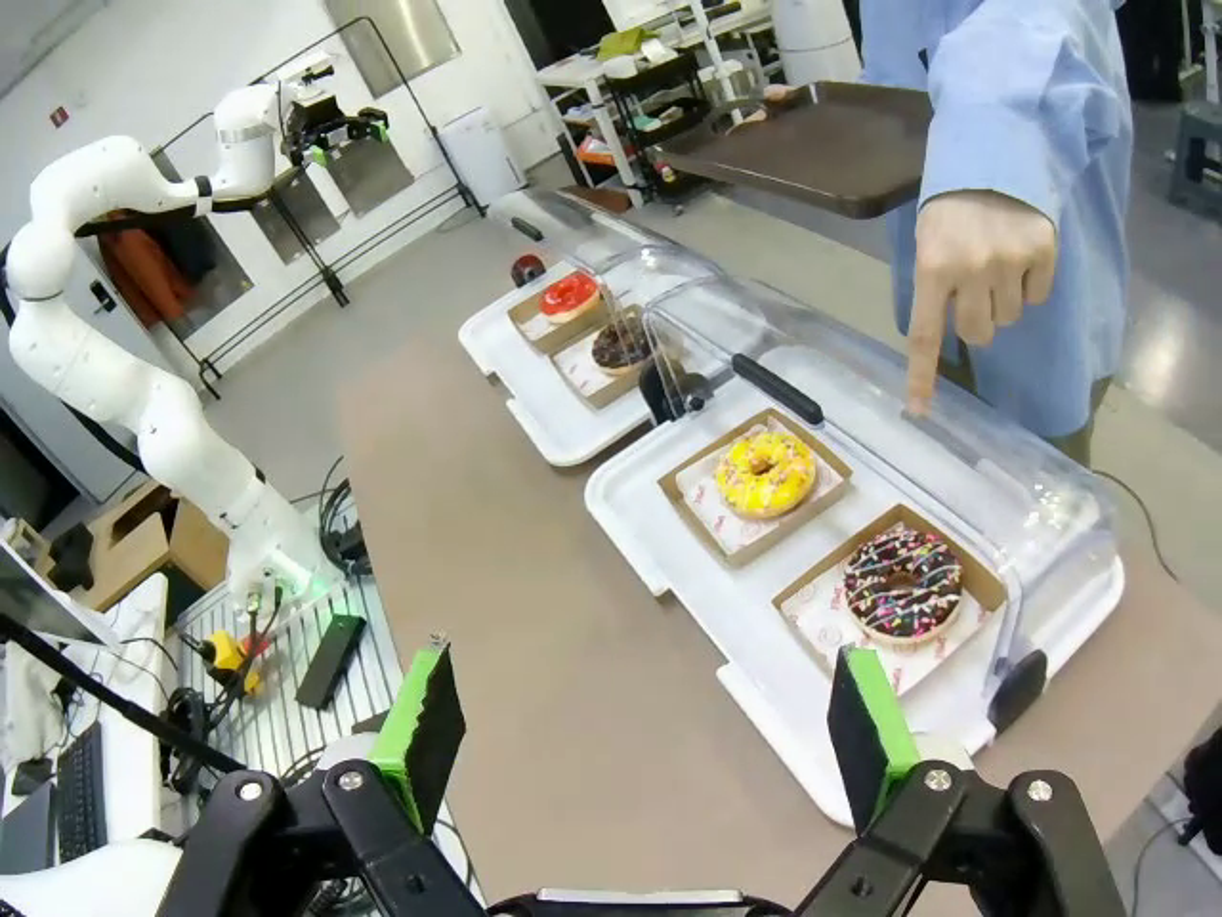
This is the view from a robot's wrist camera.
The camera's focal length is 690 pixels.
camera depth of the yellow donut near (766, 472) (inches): 25.2
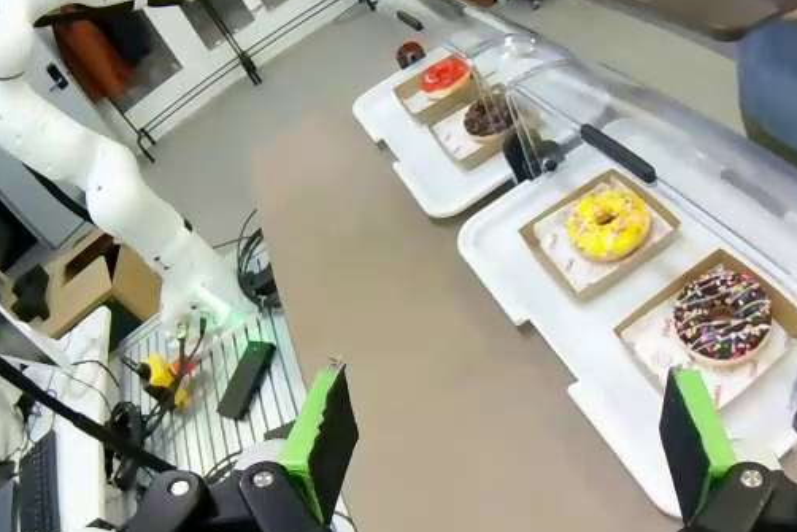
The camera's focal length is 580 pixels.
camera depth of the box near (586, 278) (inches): 24.9
